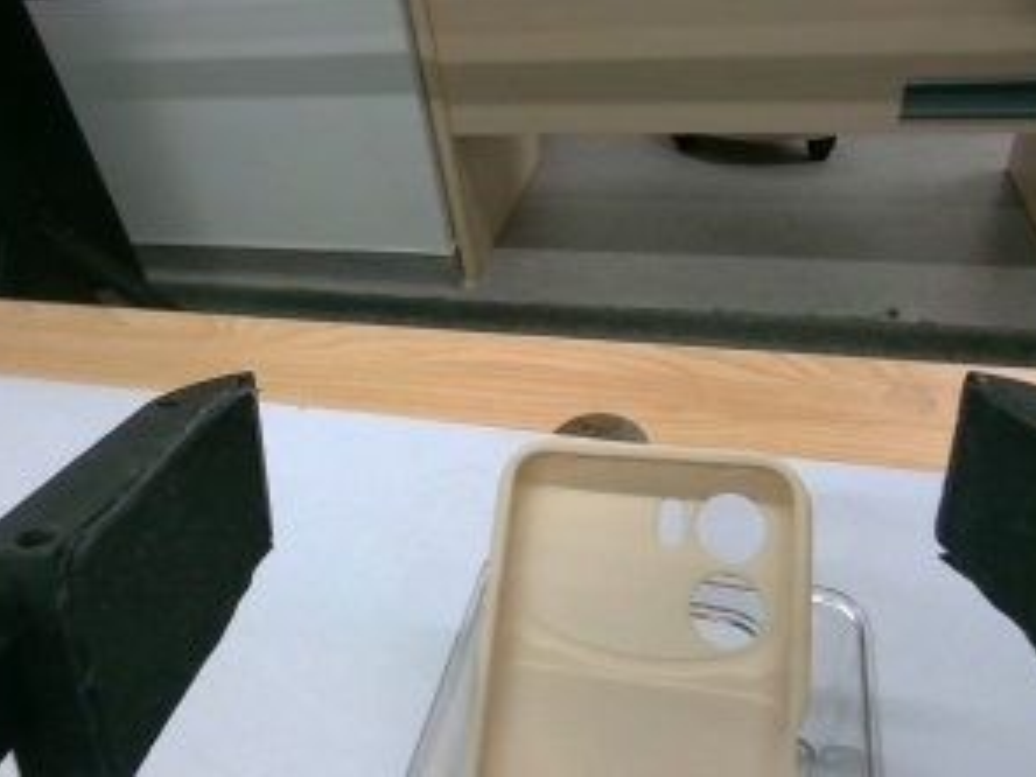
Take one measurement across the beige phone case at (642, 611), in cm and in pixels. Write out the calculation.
True size: about 7.9 cm
Opposite edges: (488, 607), (807, 617)
Size in the image = sqrt((807 - 488)^2 + (617 - 607)^2) = 319 px
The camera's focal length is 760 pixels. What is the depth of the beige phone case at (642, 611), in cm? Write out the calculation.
Distance = focal length * true size / size in the image = 760 * 7.9 / 319 = 18.8 cm
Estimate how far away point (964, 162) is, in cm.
177.8
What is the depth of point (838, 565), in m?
0.278
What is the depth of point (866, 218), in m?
1.637
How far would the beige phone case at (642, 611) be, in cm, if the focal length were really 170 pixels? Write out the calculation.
Distance = focal length * true size / size in the image = 170 * 7.9 / 319 = 4.2 cm
